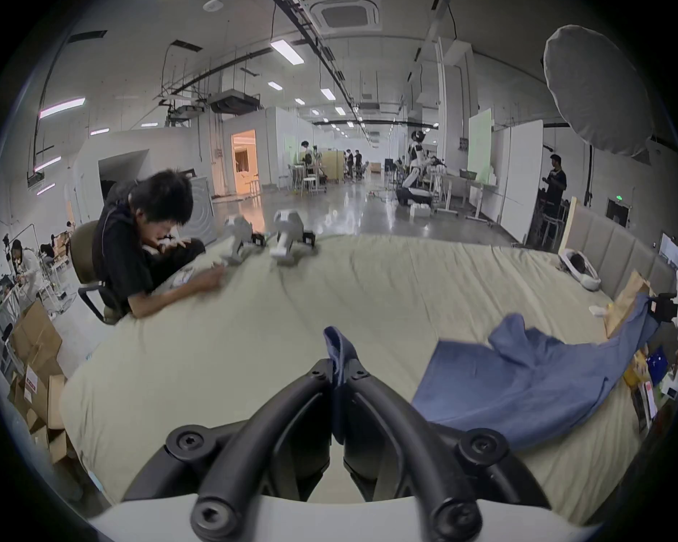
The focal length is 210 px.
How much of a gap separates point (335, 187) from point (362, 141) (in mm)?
1885

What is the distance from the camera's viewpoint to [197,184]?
1822 millimetres

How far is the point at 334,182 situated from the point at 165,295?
6457 millimetres

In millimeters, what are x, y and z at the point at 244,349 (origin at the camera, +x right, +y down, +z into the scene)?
(-190, 158, 364)

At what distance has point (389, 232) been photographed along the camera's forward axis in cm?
257.7

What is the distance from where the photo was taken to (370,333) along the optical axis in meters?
0.409

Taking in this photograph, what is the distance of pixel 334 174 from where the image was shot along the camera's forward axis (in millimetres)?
6086

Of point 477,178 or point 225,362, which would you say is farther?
point 477,178

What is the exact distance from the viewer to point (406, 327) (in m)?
0.421

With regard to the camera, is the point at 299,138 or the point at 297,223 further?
the point at 299,138

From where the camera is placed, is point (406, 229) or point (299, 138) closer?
point (406, 229)

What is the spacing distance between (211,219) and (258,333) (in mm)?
2331

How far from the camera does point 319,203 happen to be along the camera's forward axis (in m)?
4.216

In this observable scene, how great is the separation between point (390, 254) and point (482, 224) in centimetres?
331.1

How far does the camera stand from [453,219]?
10.372ft

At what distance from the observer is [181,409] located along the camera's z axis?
0.226 meters

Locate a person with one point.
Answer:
[142,251]

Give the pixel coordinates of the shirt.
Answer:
(525,386)

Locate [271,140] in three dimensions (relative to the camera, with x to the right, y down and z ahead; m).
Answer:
(-2.176, -4.240, 5.548)
